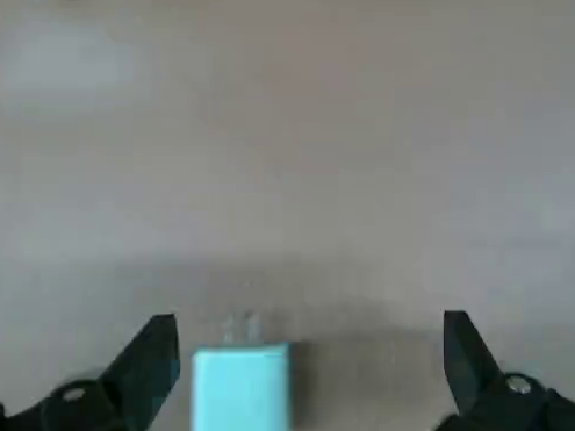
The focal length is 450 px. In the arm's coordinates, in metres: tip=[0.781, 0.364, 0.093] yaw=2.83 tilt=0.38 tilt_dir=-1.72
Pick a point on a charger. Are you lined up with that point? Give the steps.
Charger: at (241, 389)
Spot straight below the gripper: (334, 302)
Error right in the picture ≈ -0.041 m
Error up in the picture ≈ -0.037 m
Picture right, in the arm's axes = (cos(yaw), sin(yaw)) = (cos(2.83), sin(2.83)) = (-0.952, 0.307)
Picture up, in the arm's axes = (-sin(yaw), cos(yaw)) = (-0.307, -0.952)
Move = error right * picture right + error up * picture up = -0.041 * (-0.952, 0.307) + (-0.037) * (-0.307, -0.952) = (0.050, 0.023) m
Target = tip + move = (0.781, 0.364) + (0.050, 0.023) = (0.831, 0.387) m
Distance to move = sqrt(0.050^2 + 0.023^2) = 0.055 m
Lined up (within 0.02 m)? 0.055 >= 0.02, so no
